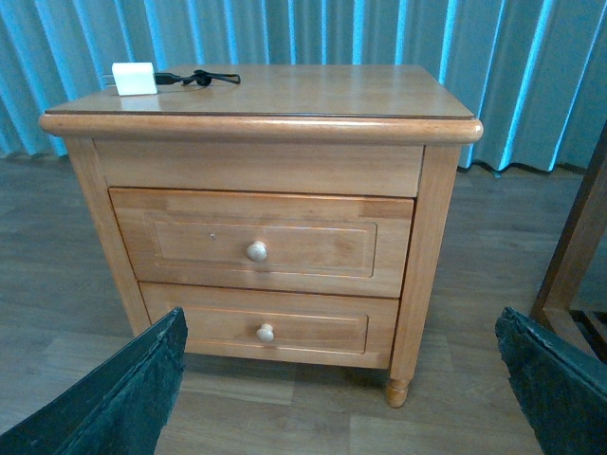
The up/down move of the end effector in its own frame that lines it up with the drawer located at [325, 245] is 181 mm down.
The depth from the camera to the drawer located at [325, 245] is 471 mm.
